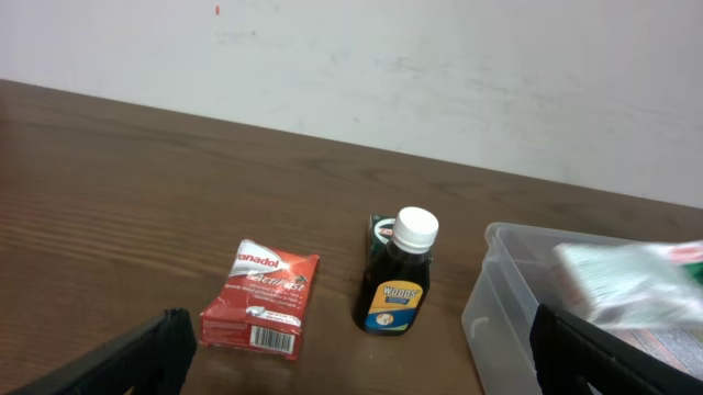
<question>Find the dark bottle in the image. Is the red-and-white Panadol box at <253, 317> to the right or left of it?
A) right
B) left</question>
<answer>B</answer>
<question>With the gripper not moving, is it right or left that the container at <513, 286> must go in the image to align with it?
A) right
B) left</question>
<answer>B</answer>
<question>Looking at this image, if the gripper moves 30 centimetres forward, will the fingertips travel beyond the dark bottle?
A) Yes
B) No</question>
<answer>A</answer>
